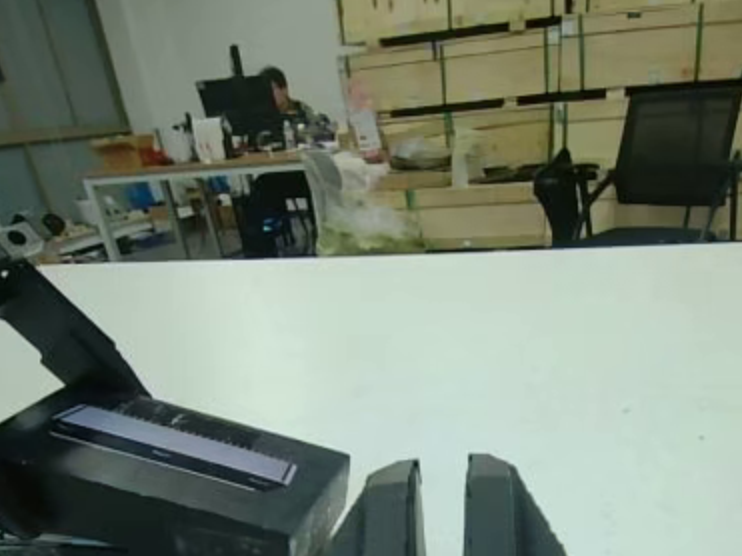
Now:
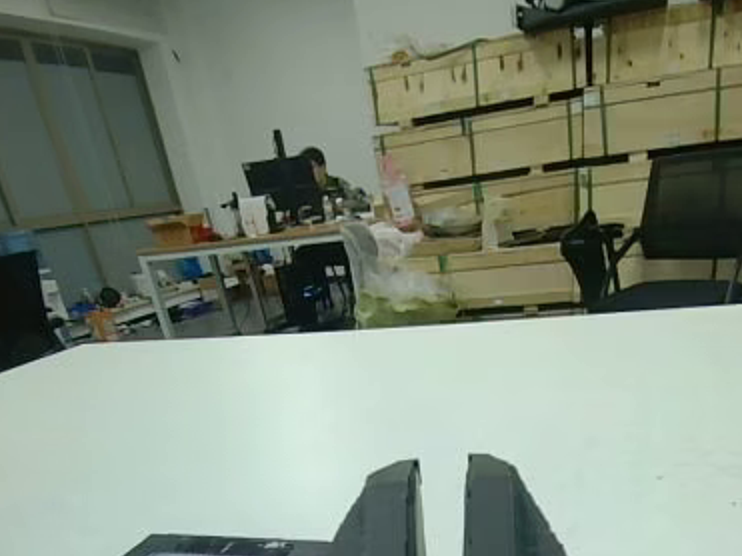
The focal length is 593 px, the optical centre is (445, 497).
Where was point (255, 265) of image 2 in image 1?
[210, 194]
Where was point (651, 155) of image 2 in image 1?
[628, 91]
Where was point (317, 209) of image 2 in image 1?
[277, 135]
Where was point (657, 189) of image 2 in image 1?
[633, 128]
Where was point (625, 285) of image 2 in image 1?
[597, 230]
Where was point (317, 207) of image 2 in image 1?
[277, 132]
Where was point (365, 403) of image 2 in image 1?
[324, 335]
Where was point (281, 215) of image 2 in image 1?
[238, 139]
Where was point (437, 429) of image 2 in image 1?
[402, 365]
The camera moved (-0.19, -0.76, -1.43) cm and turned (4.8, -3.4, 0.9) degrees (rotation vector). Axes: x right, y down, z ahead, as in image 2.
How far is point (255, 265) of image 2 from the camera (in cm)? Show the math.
Same point in image 1: (210, 194)
Lens distortion: small
Corrected for the turn = (210, 194) rotated by (-4.8, 3.4, -0.9) degrees = (254, 263)
Shift in y = 263 − 265 = -2 px, too small to triangulate
Depth ≈ 407.4 cm
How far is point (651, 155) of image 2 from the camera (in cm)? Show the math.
Same point in image 1: (628, 91)
Lens distortion: small
Corrected for the turn = (628, 91) rotated by (-4.8, 3.4, -0.9) degrees = (651, 150)
Shift in y = 150 − 155 = -5 px, too small to triangulate
Depth ≈ 249.9 cm
